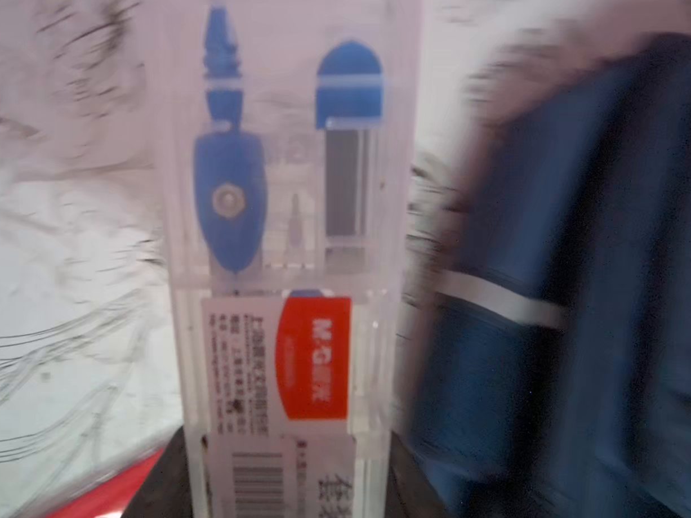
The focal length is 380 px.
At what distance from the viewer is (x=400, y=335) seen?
20.2 cm

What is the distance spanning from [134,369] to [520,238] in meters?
0.174

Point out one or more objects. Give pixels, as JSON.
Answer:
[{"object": "clear compass-set case", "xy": [293, 169]}]

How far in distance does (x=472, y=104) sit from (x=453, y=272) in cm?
8.0

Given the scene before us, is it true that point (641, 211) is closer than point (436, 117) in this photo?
Yes

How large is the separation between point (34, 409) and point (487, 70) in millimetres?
258

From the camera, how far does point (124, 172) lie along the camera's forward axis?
5.83 inches

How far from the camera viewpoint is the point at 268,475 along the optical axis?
7.5 centimetres

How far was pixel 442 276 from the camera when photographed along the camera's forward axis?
0.205 meters

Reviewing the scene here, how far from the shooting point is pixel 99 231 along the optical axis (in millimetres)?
148

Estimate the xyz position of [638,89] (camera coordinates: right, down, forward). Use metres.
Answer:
(0.115, -0.064, 0.168)

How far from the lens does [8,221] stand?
5.35 inches

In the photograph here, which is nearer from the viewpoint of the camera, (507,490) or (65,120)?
(65,120)

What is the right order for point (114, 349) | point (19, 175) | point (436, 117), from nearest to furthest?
1. point (19, 175)
2. point (114, 349)
3. point (436, 117)

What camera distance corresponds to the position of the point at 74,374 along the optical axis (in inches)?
6.05

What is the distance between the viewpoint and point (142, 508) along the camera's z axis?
7.0 cm

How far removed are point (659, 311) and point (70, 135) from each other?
9.31 inches

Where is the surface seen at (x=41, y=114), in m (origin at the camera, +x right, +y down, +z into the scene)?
(-0.124, -0.055, 0.134)
